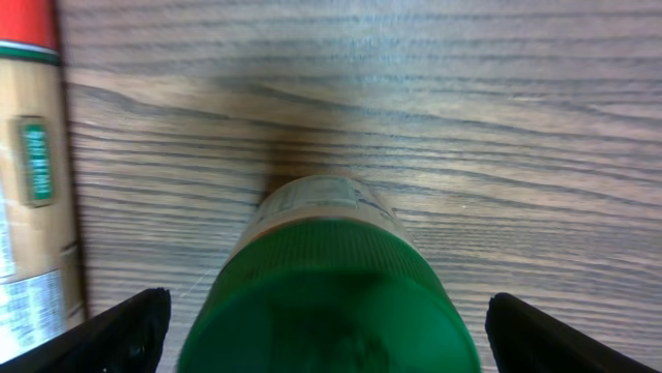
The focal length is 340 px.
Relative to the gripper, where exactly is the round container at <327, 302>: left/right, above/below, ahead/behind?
0.0 inches to the right, 0.9 inches up and 0.9 inches back
